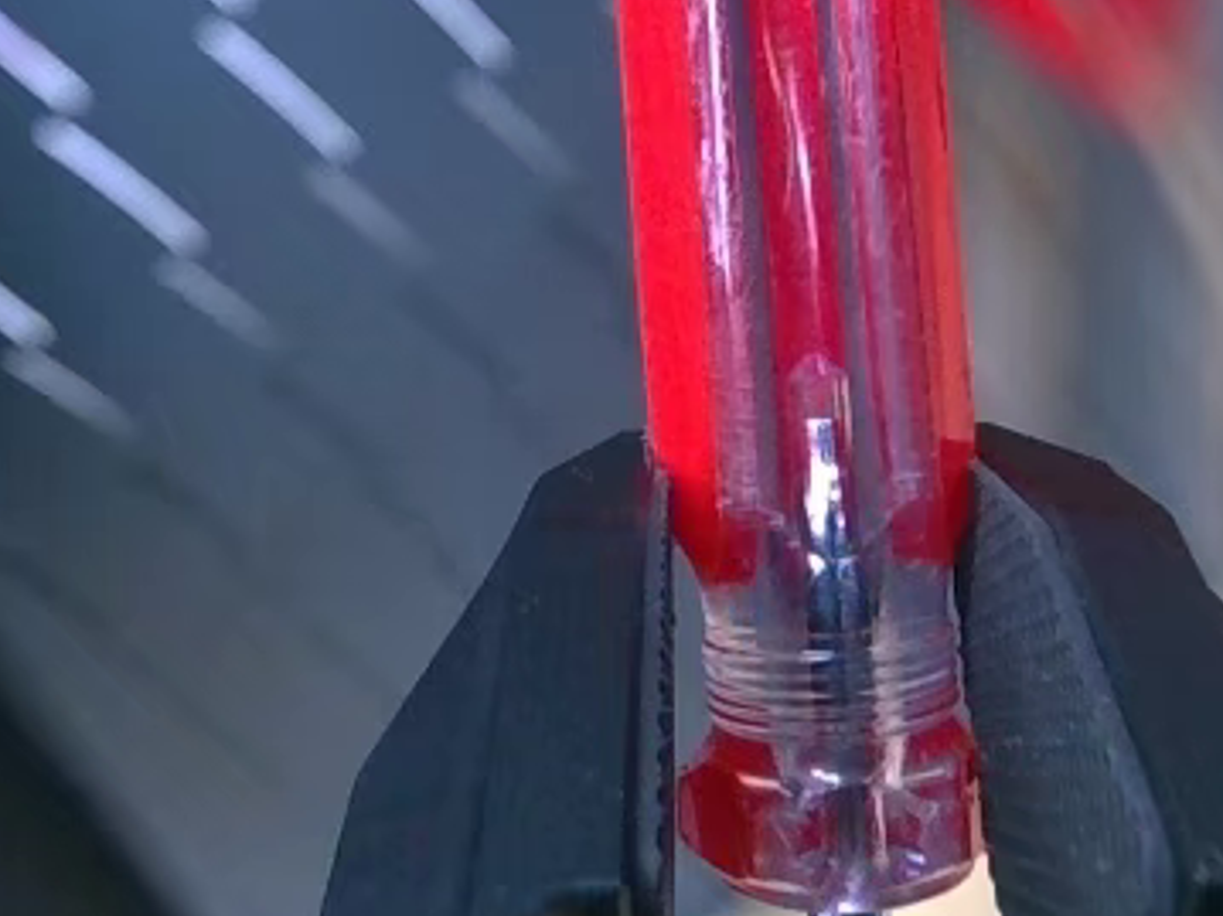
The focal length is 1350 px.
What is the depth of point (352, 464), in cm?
19.2
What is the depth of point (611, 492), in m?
0.091
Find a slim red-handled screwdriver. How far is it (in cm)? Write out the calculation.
Pixel: (781, 52)
Endpoints: (650, 405), (966, 381)
Size in the image = √((966 − 650)² + (405 − 381)²) = 317 px
Real size ≈ 2.2 cm
Depth = focal length × real size / size in the image = 1350 × 2.2 / 317 = 9.4 cm
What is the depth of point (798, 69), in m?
0.090
